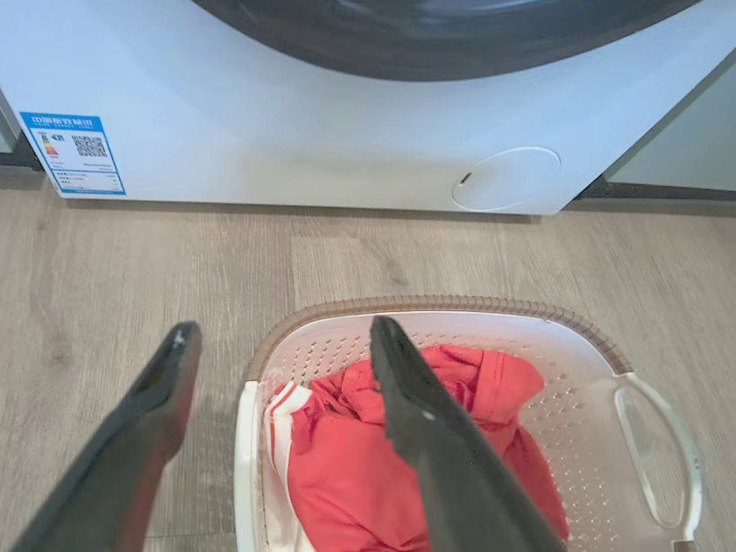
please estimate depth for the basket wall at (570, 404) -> around 38.5 centimeters
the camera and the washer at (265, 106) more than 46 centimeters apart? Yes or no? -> no
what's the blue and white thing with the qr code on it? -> an energy label sticker
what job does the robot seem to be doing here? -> handling laundry by a washing machine
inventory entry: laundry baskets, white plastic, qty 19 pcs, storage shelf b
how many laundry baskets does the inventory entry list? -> 19 pcs
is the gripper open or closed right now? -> it's open
